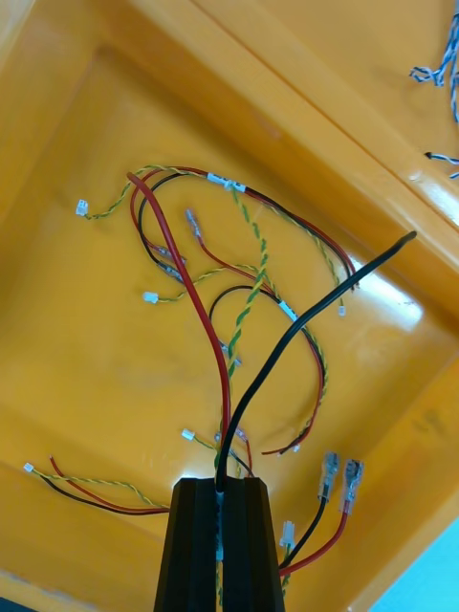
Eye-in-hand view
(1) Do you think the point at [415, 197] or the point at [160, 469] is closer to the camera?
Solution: The point at [415, 197]
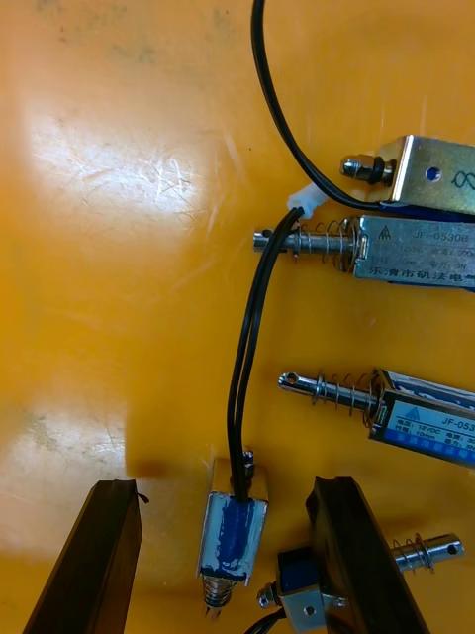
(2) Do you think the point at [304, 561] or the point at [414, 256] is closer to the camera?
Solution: The point at [414, 256]
